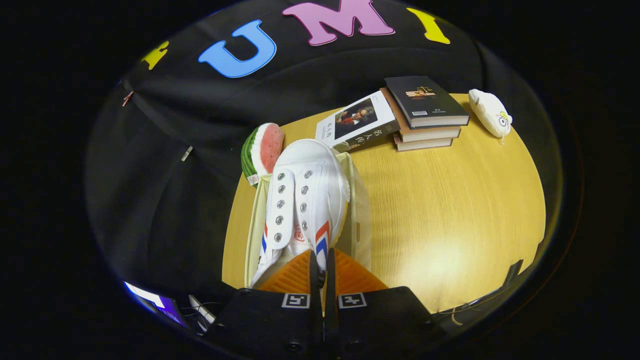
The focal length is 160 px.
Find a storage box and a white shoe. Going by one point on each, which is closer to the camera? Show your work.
Storage box: at (354, 240), depth ≈ 18.1 cm
White shoe: at (310, 193), depth ≈ 15.1 cm
Depths: 15.1 < 18.1
Closer: white shoe
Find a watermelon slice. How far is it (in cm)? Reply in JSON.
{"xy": [263, 144], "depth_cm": 49.5}
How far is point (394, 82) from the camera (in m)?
0.40
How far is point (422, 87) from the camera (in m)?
0.34
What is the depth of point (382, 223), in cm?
35.4
